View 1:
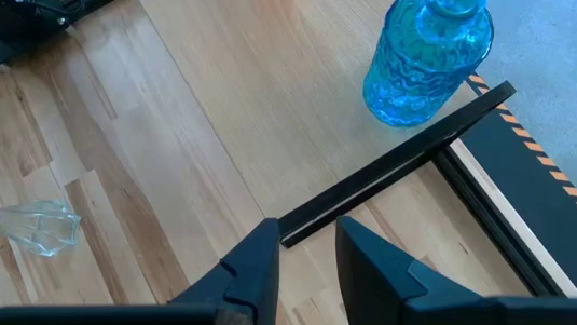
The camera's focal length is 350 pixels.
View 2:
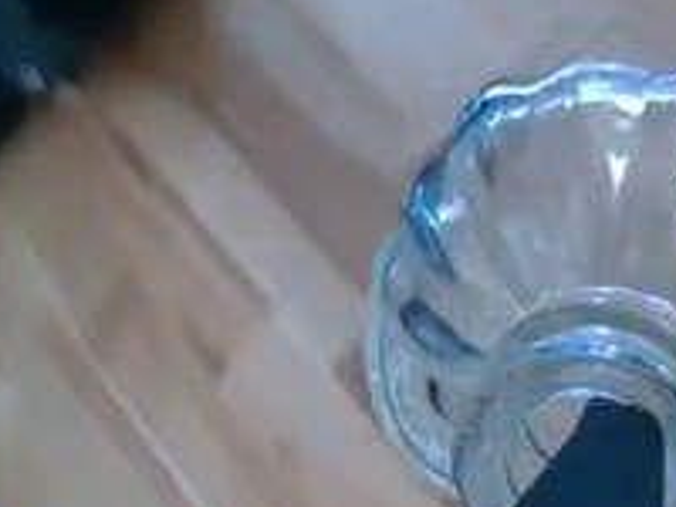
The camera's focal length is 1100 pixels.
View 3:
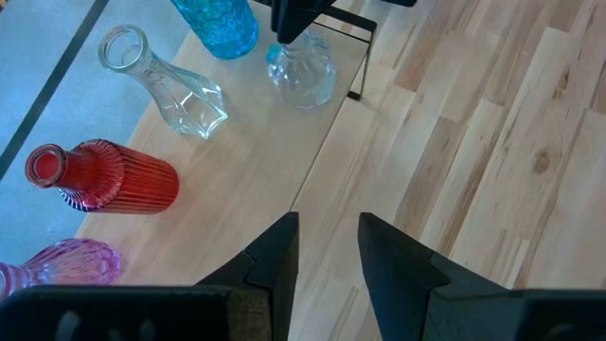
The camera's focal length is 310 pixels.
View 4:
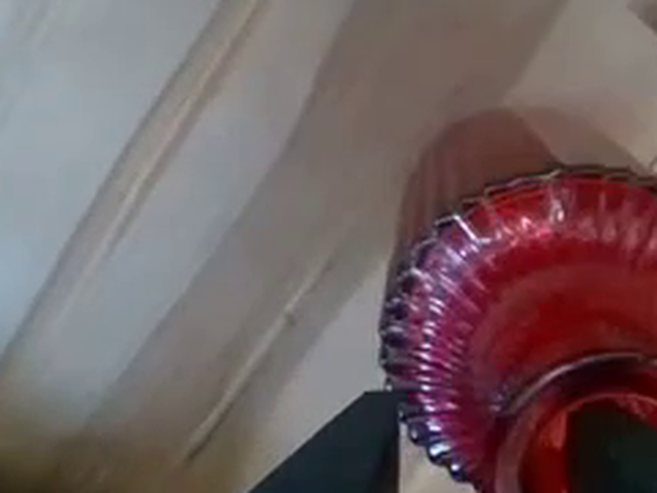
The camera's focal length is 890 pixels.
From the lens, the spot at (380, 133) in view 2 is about 479 mm away.
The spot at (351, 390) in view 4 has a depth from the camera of 236 mm.
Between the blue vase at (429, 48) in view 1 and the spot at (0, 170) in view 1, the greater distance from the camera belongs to the spot at (0, 170) in view 1.
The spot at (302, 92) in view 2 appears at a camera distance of 505 mm.
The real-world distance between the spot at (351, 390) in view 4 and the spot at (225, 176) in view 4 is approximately 65 mm.
